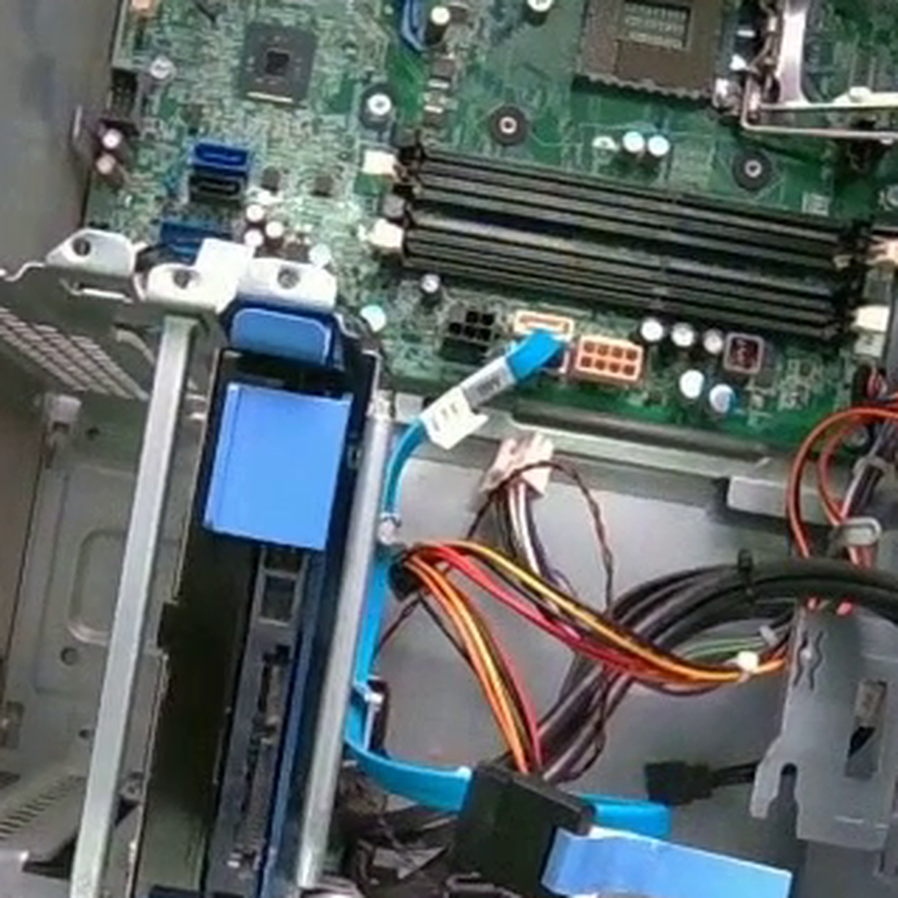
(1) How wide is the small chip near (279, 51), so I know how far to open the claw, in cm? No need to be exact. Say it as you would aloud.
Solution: Two centimetres
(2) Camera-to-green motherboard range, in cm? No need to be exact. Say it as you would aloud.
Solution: Thirty-three centimetres
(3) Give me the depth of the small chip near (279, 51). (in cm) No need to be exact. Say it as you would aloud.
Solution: Thirty-three centimetres
